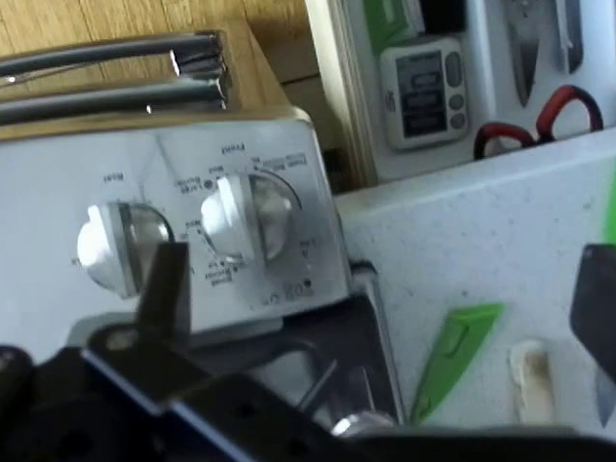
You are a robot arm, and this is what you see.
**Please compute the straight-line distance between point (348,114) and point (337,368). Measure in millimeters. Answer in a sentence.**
Point (337,368) lies at a distance from point (348,114) of about 162mm.

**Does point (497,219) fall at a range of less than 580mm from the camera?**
yes

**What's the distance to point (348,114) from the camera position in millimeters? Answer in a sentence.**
From the viewpoint of this photo, point (348,114) is 467mm away.

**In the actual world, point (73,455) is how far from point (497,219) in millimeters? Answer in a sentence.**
Point (73,455) and point (497,219) are 360mm apart.

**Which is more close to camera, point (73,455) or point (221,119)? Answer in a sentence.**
Measured from the camera, the closer of point (73,455) and point (221,119) is point (73,455).

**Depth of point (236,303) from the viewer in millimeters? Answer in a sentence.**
Along the camera's viewing axis, point (236,303) is 415mm out.

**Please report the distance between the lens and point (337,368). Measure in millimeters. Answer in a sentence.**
Along the camera's viewing axis, point (337,368) is 426mm out.

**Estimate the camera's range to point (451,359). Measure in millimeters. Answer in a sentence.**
The depth of point (451,359) is 464mm.

